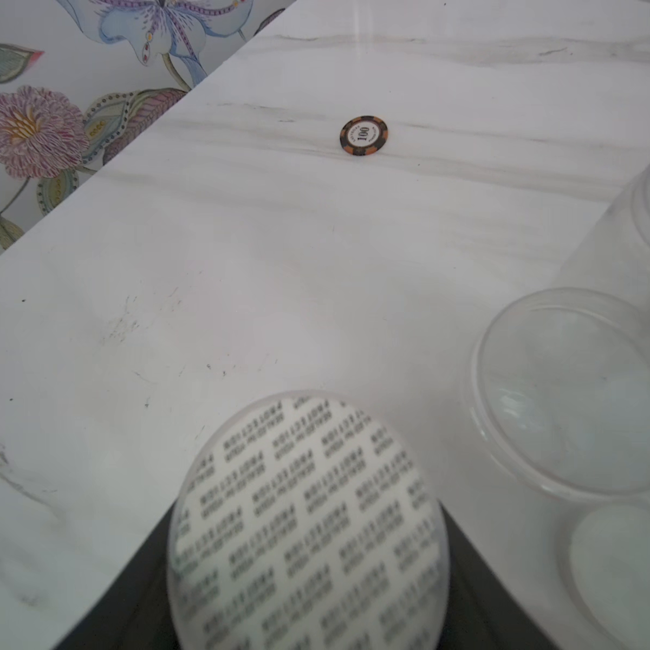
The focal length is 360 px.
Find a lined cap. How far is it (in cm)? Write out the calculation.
Pixel: (305, 522)
Edge pixels: (171, 521), (444, 521)
Size in pixels = 444 − 171 = 273 px
Physical size ≈ 5.4 cm
Distance from the camera = focal length × physical size ÷ size in pixels = 360 × 5.4 ÷ 273 = 7.1 cm
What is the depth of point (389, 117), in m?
0.308
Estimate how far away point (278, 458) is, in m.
0.075
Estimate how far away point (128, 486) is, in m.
0.230
